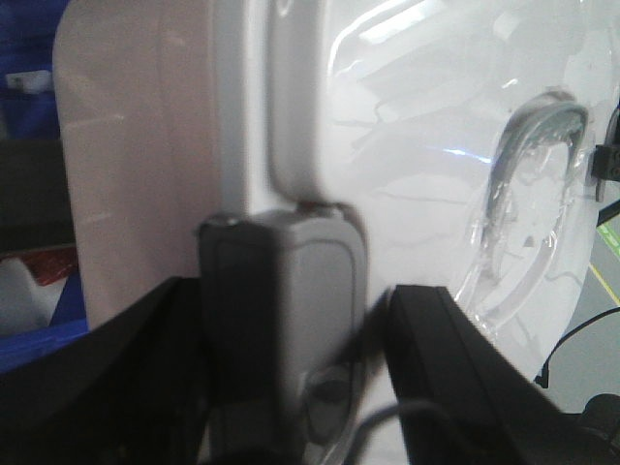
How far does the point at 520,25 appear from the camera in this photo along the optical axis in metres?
0.139

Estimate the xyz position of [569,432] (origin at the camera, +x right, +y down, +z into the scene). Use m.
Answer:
(0.035, 0.028, 0.061)

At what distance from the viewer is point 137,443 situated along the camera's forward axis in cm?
6.7

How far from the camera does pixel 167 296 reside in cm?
9.8

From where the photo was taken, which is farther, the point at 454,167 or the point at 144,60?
the point at 454,167

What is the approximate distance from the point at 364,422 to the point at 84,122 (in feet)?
0.342

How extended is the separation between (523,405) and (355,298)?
1.57 inches

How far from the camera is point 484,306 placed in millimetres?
187

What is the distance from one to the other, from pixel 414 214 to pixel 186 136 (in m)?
0.060

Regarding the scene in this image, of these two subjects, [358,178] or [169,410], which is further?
[358,178]

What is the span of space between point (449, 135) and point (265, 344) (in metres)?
0.074

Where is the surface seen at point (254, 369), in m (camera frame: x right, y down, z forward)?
(-0.009, 0.030, 0.092)

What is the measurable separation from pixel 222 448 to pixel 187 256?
0.139 ft

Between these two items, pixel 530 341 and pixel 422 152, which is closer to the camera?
pixel 422 152

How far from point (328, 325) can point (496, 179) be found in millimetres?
91

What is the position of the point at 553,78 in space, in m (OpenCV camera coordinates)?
(0.088, -0.046, 0.166)

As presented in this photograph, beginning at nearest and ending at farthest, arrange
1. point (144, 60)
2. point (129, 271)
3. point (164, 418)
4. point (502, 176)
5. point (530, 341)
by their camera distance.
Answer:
point (164, 418)
point (144, 60)
point (129, 271)
point (502, 176)
point (530, 341)

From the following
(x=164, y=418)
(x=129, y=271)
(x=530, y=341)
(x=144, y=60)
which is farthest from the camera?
(x=530, y=341)

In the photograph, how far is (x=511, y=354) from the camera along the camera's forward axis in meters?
0.223

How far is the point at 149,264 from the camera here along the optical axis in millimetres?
119

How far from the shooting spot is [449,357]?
8.1cm

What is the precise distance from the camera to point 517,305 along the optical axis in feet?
0.702

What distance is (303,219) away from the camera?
0.087m
